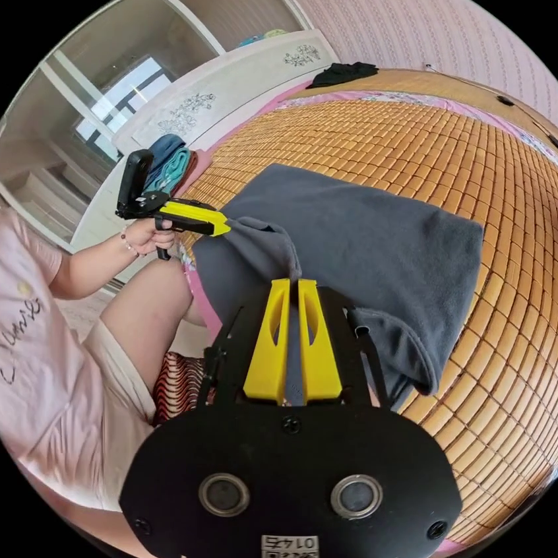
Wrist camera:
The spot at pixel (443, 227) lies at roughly 14.6 centimetres from the camera.
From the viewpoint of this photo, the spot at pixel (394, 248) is 17.8 centimetres away.
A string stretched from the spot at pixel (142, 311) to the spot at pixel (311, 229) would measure 37.2 centimetres.
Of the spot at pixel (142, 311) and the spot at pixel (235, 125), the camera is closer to the spot at pixel (142, 311).
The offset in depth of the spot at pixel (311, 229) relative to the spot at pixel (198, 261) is -10.0 centimetres.
